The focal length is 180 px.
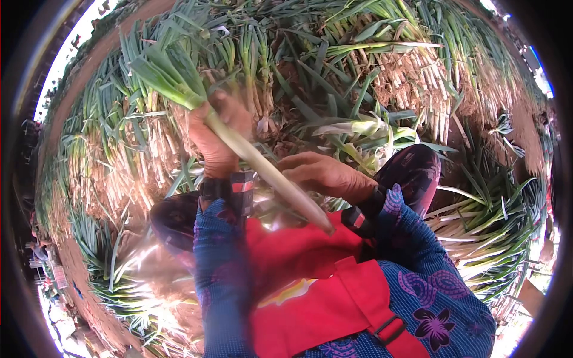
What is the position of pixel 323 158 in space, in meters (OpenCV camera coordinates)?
(0.060, -0.045, 0.290)

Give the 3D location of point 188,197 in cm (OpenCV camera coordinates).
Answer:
(-23.3, 2.7, 39.3)

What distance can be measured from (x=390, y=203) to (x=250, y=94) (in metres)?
0.67

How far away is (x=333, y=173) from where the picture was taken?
26.9 centimetres

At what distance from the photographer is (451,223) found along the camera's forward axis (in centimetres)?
66.3

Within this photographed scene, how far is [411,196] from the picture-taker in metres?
0.35

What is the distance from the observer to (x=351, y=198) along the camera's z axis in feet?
0.94

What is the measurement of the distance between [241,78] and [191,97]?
0.57 meters

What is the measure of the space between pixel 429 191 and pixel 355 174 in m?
0.23

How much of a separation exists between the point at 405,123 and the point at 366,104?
0.24 meters

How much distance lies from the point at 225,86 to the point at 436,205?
1200 millimetres

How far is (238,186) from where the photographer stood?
0.25m

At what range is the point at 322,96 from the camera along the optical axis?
0.80 meters

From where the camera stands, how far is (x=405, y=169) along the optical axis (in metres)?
0.36

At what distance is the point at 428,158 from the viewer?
329mm

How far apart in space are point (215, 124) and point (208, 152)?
0.04 meters

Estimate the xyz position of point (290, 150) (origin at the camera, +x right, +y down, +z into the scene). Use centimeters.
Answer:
(1.6, -15.4, 77.2)

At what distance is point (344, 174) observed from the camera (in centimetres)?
27.6
